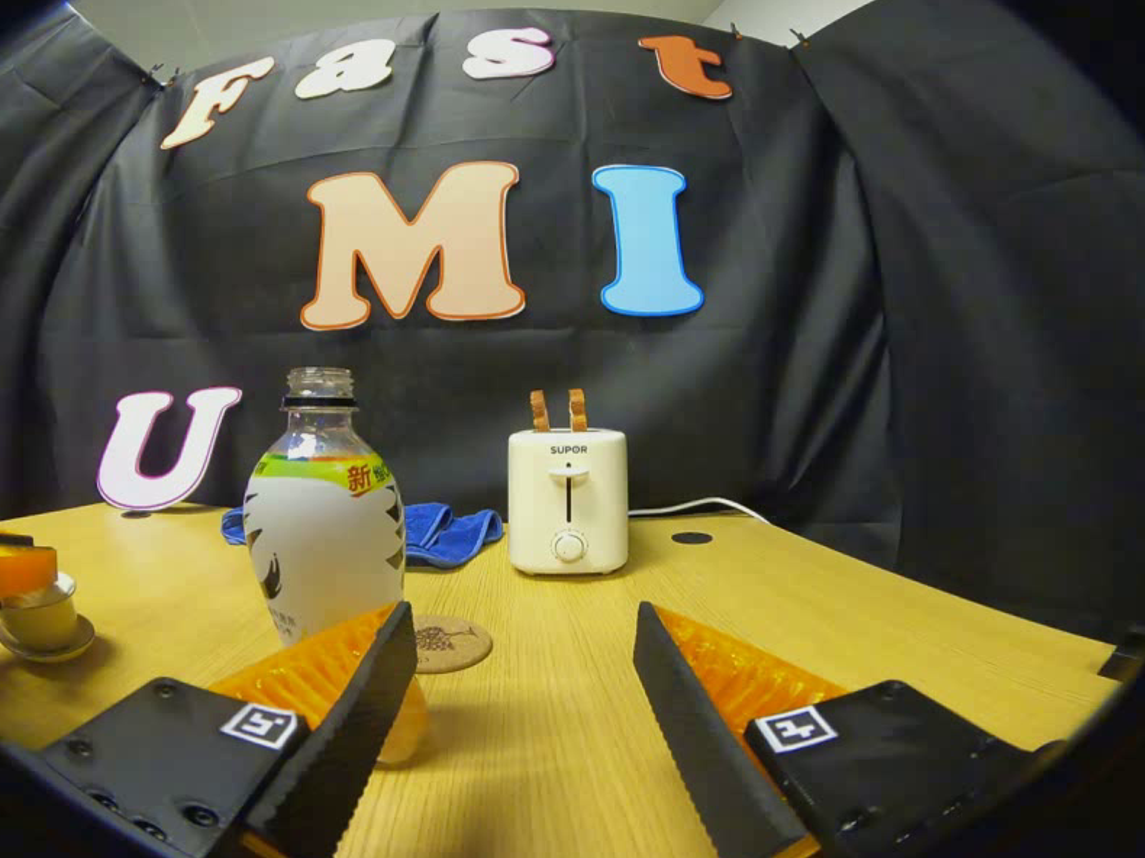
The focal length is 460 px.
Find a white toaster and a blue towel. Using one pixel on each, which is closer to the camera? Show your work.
White toaster: pixel (568, 467), depth ≈ 46.5 cm
Blue towel: pixel (447, 535), depth ≈ 56.0 cm
Compare the depths: 46.5 < 56.0
Closer to the camera: white toaster
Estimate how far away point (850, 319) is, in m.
0.684
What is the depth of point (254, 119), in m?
0.710
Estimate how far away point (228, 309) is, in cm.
74.3
